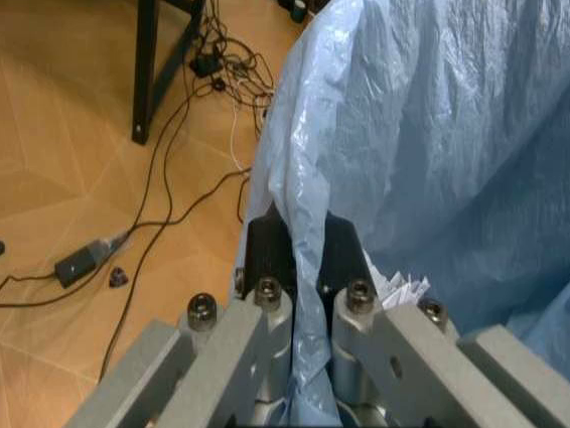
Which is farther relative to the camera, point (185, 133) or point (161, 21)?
point (161, 21)

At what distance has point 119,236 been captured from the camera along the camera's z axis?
99.6cm

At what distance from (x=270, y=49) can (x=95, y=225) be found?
1.330 m

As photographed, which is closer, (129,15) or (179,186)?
(179,186)

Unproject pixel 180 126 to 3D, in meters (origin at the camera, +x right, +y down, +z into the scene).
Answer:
(-0.435, -0.274, 1.348)

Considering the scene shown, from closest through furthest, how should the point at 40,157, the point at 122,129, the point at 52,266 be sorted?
the point at 52,266
the point at 40,157
the point at 122,129

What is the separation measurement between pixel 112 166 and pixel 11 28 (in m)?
0.684

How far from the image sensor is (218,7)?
198.1 centimetres

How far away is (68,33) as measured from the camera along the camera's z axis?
1.378m

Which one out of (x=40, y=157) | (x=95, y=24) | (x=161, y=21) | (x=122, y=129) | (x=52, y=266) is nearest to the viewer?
(x=52, y=266)

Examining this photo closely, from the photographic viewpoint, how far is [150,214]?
3.565ft

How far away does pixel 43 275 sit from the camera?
0.862 m

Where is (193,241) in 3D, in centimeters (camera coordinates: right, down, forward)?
(-30.9, 7.0, 110.0)

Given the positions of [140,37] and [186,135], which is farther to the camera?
[186,135]

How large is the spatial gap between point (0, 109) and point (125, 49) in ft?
1.807

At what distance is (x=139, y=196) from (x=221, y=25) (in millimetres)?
1104

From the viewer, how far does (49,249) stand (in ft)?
2.958

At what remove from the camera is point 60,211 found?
38.12 inches

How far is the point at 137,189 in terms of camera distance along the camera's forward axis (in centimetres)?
111.3

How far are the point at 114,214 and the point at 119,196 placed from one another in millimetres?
57

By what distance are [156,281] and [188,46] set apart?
3.244 feet

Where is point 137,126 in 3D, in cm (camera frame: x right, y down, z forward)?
(-53.6, -23.9, 116.1)

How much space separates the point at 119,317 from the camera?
2.906 ft
